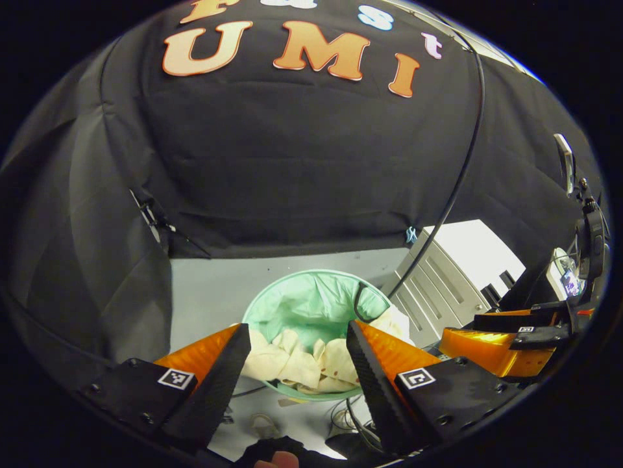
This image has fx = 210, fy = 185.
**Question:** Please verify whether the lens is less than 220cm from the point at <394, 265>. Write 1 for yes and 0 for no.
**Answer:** 1

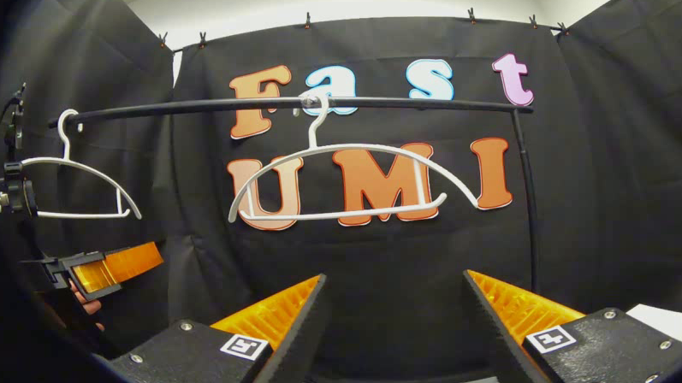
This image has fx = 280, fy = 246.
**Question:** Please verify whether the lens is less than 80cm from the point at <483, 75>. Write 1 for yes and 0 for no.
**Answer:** 0

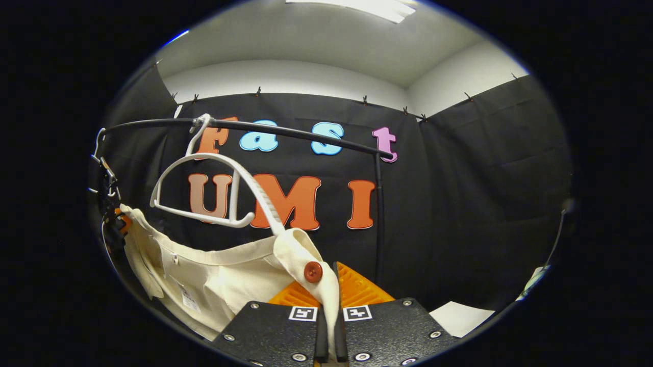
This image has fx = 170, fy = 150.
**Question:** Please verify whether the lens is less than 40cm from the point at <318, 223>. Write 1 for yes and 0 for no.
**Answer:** 0

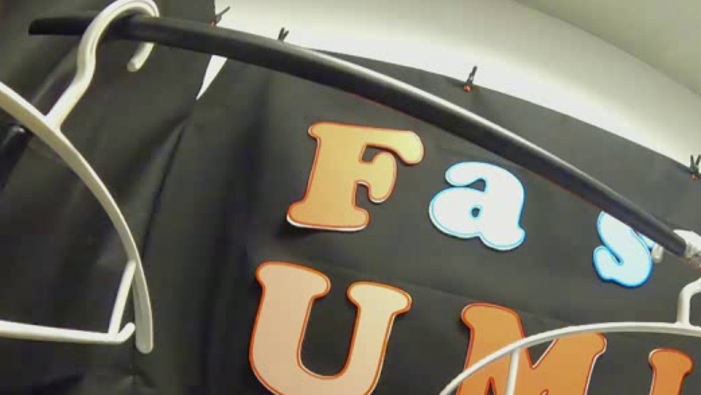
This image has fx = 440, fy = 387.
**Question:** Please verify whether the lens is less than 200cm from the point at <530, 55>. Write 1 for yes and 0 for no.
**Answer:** 1

